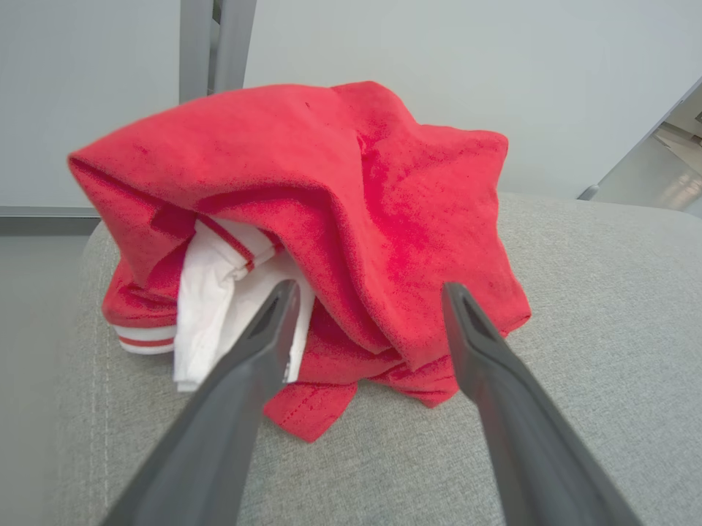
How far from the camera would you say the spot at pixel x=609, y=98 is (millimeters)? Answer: 725 mm
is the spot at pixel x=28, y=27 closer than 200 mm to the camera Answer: no
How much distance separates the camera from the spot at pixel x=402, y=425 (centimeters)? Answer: 19.0 cm
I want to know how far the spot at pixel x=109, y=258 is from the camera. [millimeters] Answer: 239 mm
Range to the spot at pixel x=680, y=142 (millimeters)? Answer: 3154 mm
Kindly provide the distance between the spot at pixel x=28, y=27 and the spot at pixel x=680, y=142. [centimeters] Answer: 446.9 cm
